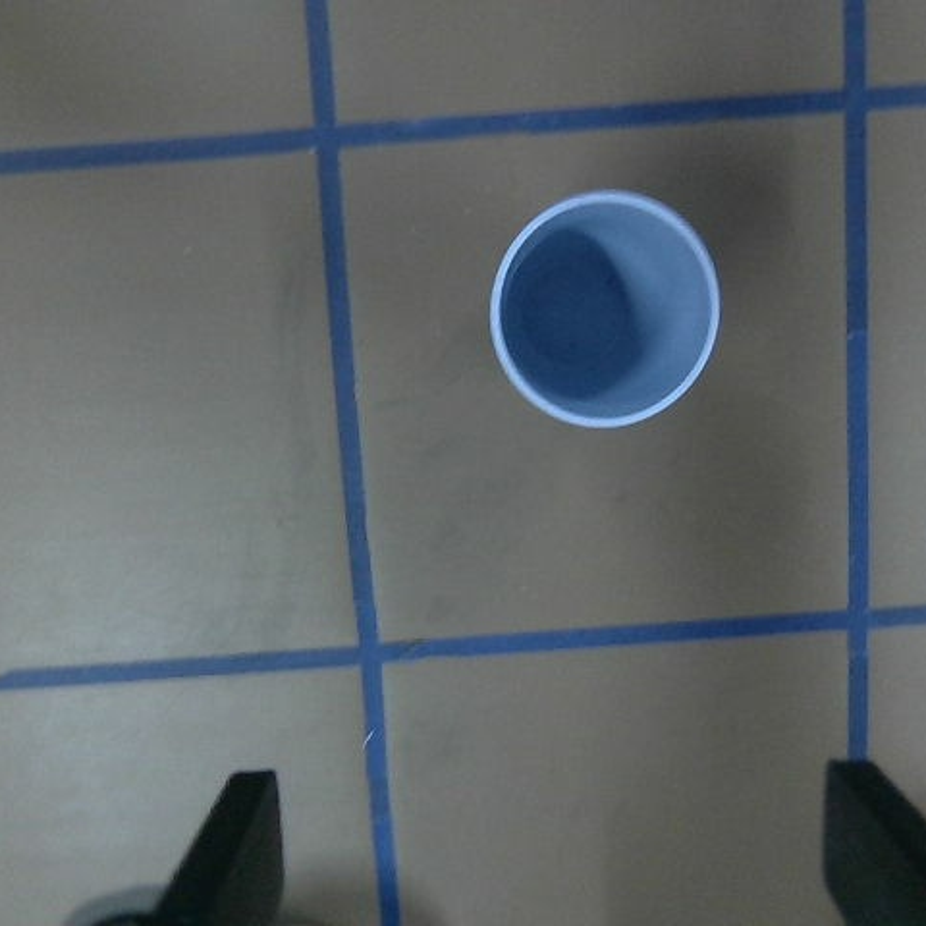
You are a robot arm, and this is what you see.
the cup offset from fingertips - right 2 inches, then up 4 inches, then forward 10 inches
